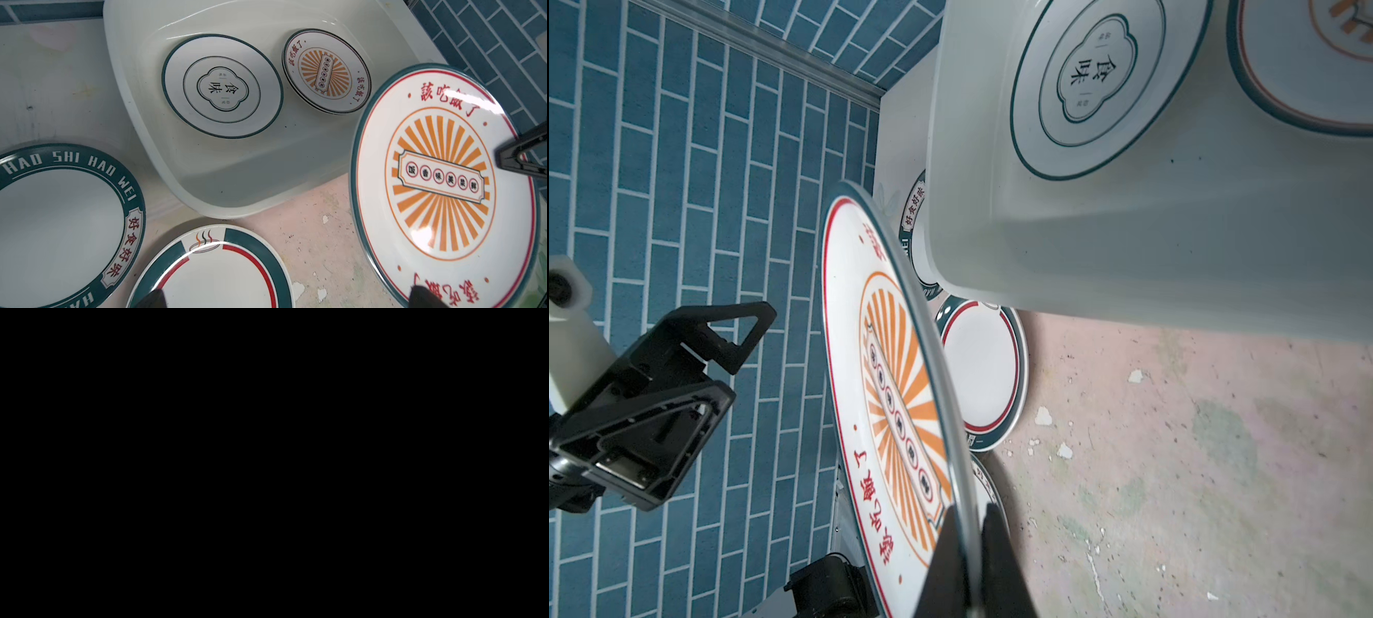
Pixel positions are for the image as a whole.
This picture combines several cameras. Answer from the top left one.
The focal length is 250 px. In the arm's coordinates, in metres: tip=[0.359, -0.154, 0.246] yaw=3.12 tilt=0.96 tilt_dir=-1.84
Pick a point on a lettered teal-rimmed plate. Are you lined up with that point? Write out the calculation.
Lettered teal-rimmed plate: pixel (39, 231)
Where the gripper would land if it went straight down: (218, 290)
Error right in the picture ≈ -0.191 m
Error up in the picture ≈ 0.055 m
Picture right, in the arm's axes = (cos(yaw), sin(yaw)) = (cos(3.12), sin(3.12)) = (-1.000, 0.022)
Picture up, in the arm's axes = (-sin(yaw), cos(yaw)) = (-0.022, -1.000)
Move = error right · picture right + error up · picture up = -0.191 · (-1.000, 0.022) + 0.055 · (-0.022, -1.000) = (0.190, -0.059) m
Target = tip + move = (0.359, -0.154) + (0.190, -0.059) = (0.549, -0.213) m
Distance to move = √(0.190² + (-0.059)²) = 0.199 m
Lined up (within 0.02 m)? 0.199 ≥ 0.02, so no
